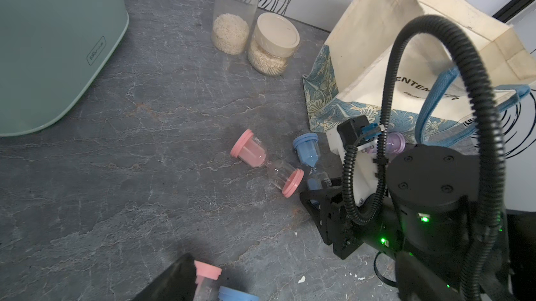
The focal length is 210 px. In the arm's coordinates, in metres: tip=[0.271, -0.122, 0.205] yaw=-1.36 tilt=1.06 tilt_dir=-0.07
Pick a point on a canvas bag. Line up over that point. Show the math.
Canvas bag: at (344, 81)
Going straight down, the gripper lands at: (220, 266)
Error right in the image ≈ 0.131 m
Error up in the image ≈ 0.234 m
Image right, in the arm's axes = (cos(yaw), sin(yaw)) = (cos(-1.36), sin(-1.36)) = (0.209, -0.978)
Image up, in the arm's axes = (-sin(yaw), cos(yaw)) = (0.978, 0.209)
Move = error right · image right + error up · image up = 0.131 · (0.209, -0.978) + 0.234 · (0.978, 0.209) = (0.256, -0.079) m
Target = tip + move = (0.271, -0.122) + (0.256, -0.079) = (0.527, -0.201) m
Length of the move = √(0.256² + (-0.079)²) = 0.268 m
Lined up before moving (within 0.02 m)? 0.268 ≥ 0.02, so no
